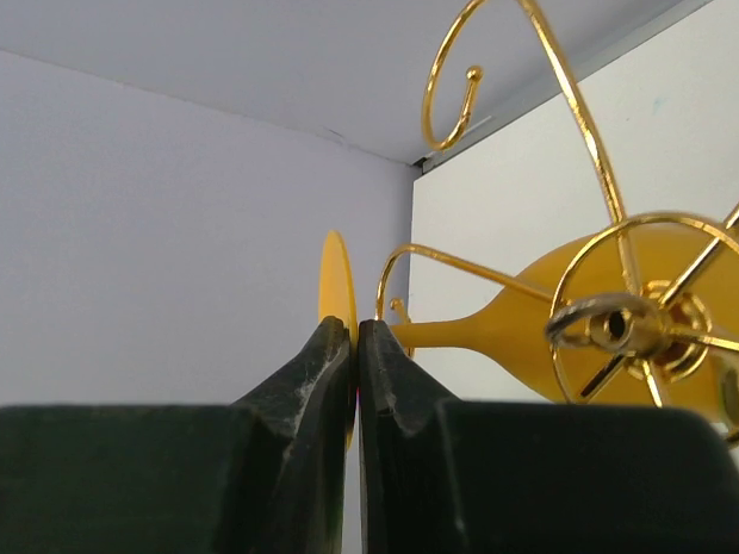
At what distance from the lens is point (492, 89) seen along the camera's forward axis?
64.7 centimetres

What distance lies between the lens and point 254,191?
28.73 inches

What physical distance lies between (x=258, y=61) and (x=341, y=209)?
27.8 cm

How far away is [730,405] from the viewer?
0.152 meters

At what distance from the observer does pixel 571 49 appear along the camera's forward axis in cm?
55.6

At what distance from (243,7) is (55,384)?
1.642 ft

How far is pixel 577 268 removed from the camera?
17.2 centimetres

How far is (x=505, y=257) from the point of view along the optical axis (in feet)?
2.009

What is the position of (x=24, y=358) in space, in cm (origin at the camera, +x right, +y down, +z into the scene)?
(-41.7, 9.8, 55.5)

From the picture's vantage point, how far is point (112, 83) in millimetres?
645

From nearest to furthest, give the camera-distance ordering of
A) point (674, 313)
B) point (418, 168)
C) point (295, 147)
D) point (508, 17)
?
1. point (674, 313)
2. point (508, 17)
3. point (295, 147)
4. point (418, 168)

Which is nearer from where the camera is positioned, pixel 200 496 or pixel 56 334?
pixel 200 496

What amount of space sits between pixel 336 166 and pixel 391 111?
148mm

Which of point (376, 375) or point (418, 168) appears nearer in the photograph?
point (376, 375)

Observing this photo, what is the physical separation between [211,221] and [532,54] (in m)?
0.489

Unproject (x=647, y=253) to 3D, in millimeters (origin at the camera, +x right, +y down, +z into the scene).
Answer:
(100, -9, 168)

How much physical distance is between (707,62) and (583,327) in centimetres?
41.3

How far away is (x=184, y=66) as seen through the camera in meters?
0.614

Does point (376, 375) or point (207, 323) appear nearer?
point (376, 375)

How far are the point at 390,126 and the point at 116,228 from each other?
43.7cm

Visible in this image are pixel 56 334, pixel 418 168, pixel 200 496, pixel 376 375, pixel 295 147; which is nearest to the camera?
pixel 200 496

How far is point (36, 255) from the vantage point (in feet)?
1.886

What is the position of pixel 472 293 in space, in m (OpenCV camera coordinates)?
(0.145, 0.023, 0.660)
